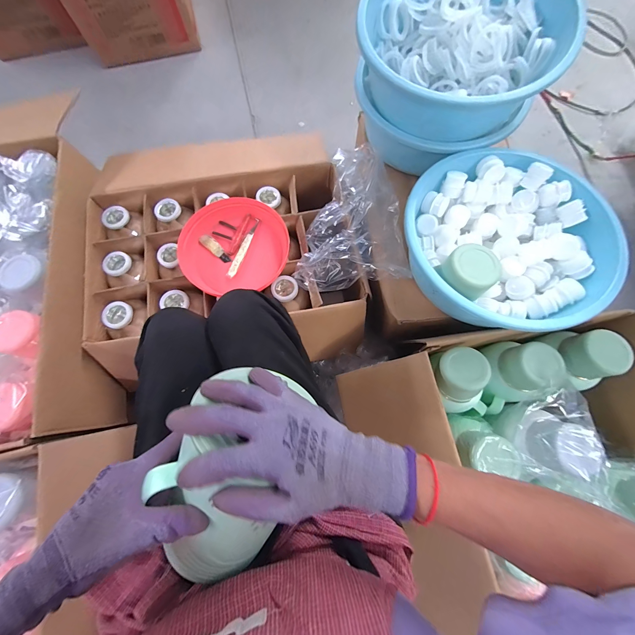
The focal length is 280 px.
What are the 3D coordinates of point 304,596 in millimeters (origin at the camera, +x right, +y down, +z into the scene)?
(-11, 235, 238)

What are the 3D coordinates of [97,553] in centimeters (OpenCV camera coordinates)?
(-16.4, 17.6, 21.0)

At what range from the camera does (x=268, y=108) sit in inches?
42.48

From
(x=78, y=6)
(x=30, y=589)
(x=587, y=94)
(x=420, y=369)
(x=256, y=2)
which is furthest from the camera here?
(x=256, y=2)

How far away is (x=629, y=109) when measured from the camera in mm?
1041

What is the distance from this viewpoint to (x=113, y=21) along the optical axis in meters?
0.987

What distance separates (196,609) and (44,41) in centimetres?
180.8

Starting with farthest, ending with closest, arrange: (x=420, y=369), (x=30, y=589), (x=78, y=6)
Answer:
(x=78, y=6), (x=420, y=369), (x=30, y=589)

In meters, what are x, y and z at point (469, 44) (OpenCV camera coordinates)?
(0.277, -0.499, 0.515)

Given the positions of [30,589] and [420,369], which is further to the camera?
[420,369]

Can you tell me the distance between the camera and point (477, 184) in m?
0.537

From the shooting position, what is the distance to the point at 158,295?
61.9 cm

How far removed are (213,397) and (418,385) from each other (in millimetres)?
379

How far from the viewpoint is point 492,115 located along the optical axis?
1.655 feet

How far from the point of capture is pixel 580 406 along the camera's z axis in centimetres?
50.5

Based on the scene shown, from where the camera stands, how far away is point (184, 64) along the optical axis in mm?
1120

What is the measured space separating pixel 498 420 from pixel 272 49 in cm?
157.0

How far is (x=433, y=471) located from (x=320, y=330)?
0.426 meters

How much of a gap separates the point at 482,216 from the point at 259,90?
102.6 centimetres

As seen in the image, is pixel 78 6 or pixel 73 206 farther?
pixel 78 6

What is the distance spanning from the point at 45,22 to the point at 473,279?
1.709 meters

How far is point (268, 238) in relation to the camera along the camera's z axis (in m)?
0.639
